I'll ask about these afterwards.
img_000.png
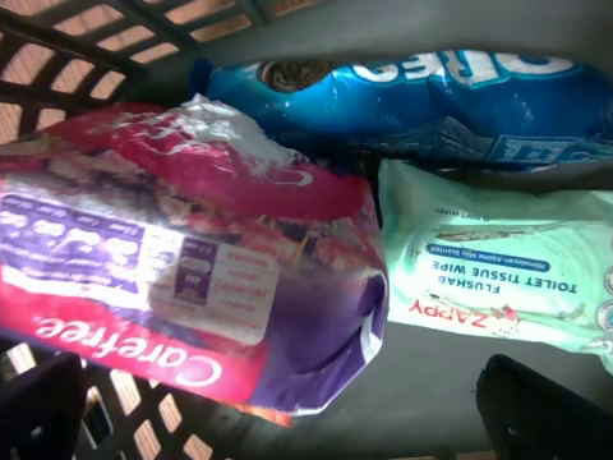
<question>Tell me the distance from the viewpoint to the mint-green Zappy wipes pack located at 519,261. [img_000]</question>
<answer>179 millimeters</answer>
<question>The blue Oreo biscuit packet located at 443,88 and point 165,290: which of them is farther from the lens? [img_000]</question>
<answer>the blue Oreo biscuit packet located at 443,88</answer>
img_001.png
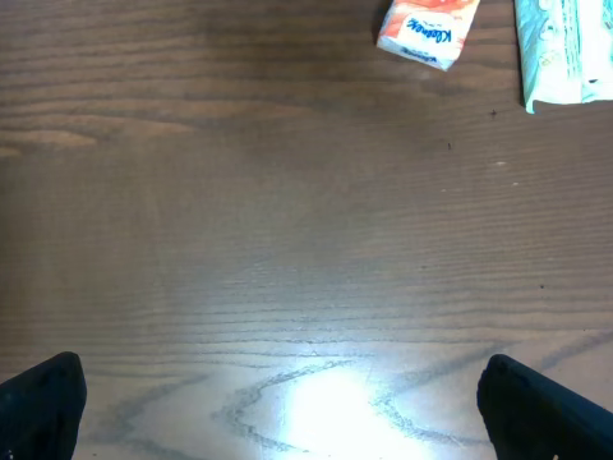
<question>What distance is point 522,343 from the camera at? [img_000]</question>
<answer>217 millimeters</answer>
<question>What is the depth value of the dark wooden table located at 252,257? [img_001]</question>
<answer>308 millimeters</answer>
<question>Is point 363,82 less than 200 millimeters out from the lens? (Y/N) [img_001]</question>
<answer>N</answer>
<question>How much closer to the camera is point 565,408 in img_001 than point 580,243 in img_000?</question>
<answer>106 millimeters</answer>
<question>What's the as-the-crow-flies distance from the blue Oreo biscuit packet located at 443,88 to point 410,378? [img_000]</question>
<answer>152 millimeters</answer>
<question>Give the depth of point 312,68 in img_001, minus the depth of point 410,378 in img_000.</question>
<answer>73 millimeters</answer>
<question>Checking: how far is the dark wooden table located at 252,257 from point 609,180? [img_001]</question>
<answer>262 millimeters</answer>
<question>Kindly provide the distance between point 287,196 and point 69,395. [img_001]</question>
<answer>226 millimeters</answer>
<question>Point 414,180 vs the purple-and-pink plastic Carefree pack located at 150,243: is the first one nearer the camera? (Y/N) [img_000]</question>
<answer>N</answer>
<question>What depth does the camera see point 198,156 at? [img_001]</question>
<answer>305 millimeters</answer>
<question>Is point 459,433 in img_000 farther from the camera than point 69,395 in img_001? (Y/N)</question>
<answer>Y</answer>
